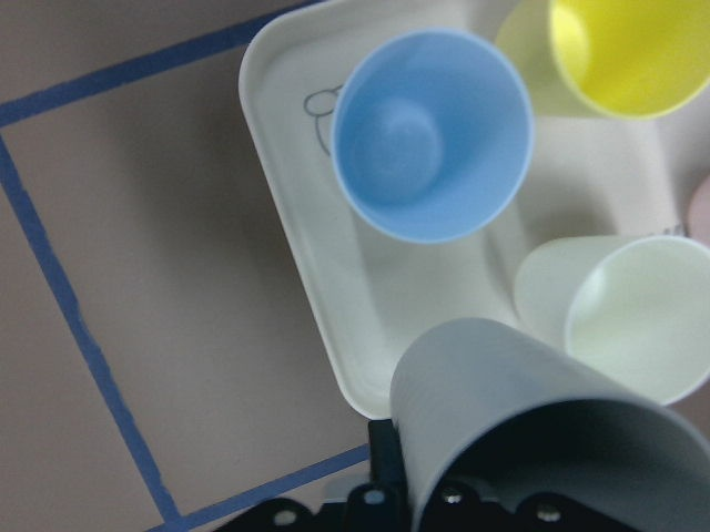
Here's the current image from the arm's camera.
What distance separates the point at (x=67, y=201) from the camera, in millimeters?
252

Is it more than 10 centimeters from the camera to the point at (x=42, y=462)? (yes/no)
yes

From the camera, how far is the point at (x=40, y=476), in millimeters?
275

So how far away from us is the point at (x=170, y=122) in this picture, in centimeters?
25.1

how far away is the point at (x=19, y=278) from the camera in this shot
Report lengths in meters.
0.256

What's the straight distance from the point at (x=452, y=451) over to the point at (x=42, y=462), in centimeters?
25.6

